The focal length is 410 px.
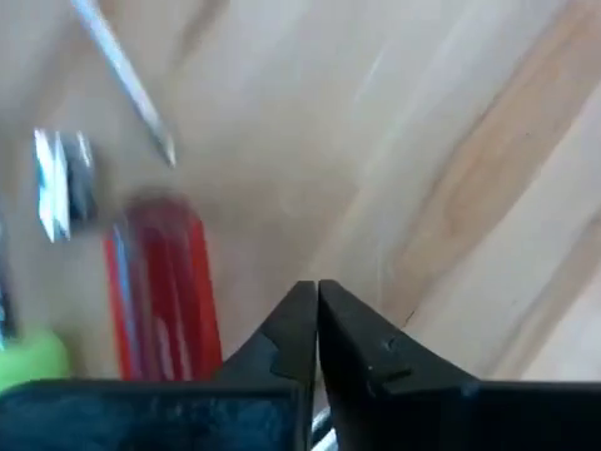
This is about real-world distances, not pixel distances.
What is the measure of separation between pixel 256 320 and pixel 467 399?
3.38 inches

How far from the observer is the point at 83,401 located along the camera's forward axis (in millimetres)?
34

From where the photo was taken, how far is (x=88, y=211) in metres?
0.101

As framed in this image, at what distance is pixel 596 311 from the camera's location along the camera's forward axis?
14.9 cm

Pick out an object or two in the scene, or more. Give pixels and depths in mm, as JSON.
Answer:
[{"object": "red-handled screwdriver", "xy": [162, 295], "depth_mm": 99}, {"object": "red handle", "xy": [208, 328], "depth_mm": 106}]

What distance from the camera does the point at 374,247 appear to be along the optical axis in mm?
124

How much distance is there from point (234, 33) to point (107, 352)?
9.1 centimetres

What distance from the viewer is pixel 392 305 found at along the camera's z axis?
128 mm

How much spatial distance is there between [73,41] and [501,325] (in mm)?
153

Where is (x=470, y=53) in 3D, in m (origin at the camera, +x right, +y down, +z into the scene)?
(0.051, -0.052, 0.123)

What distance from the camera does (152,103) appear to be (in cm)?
10.3

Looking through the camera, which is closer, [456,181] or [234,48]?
[234,48]

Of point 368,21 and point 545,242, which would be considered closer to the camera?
point 368,21

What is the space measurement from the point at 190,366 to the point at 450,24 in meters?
0.120

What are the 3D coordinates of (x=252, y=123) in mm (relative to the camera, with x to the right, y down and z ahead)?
(-13, -28, 110)

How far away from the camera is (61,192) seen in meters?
0.099

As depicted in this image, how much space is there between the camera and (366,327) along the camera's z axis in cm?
7.7

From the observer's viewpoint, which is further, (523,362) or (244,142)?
(523,362)
